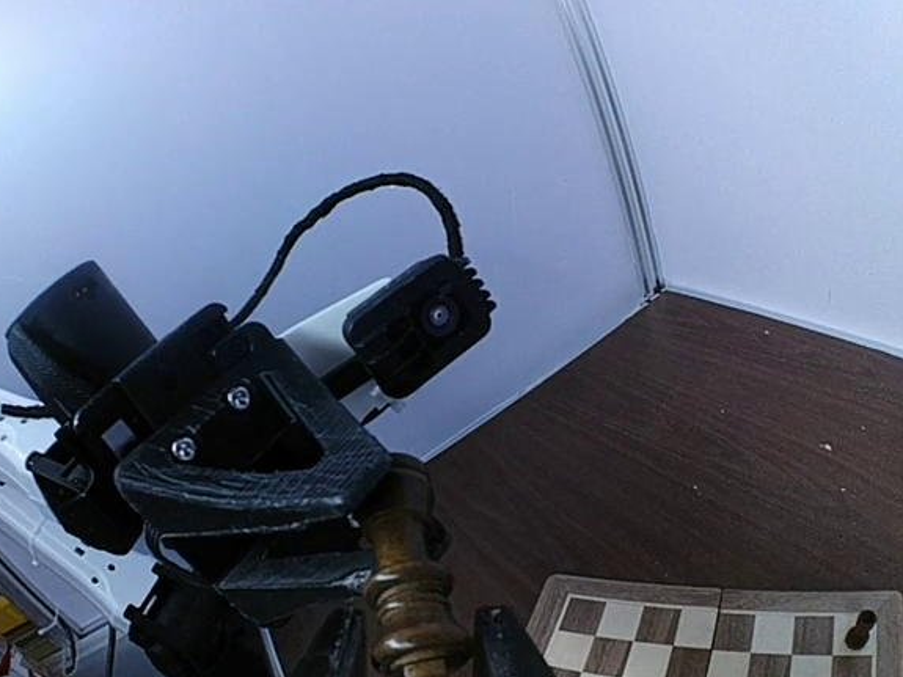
Along the tool's pointing axis, how far past the tip is the checked wooden chessboard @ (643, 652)?
13.4 centimeters
Depth estimate for the brown turned wooden chessman @ (423, 647), please.
7.3 centimeters
What's the planar correction from the current tool axis to the checked wooden chessboard?
Right: 16.1 centimeters, then down: 23.3 centimeters
